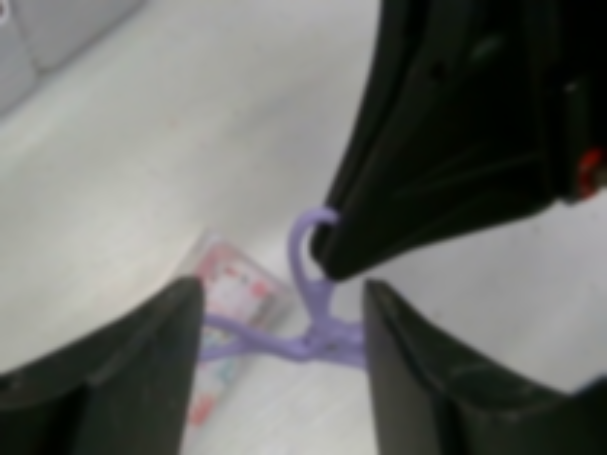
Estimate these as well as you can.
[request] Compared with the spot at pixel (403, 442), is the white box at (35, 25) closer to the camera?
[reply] no
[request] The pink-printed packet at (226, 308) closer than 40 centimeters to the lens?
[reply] yes
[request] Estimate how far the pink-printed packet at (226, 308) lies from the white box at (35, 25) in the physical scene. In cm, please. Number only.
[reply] 17.4
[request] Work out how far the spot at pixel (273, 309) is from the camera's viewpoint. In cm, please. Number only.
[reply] 30.5
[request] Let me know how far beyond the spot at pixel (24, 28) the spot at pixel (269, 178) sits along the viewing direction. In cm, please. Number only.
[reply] 7.3
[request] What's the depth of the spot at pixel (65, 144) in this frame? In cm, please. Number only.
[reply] 30.9
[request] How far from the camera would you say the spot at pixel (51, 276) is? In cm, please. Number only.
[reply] 29.2
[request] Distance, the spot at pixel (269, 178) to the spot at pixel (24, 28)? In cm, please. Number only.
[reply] 15.2
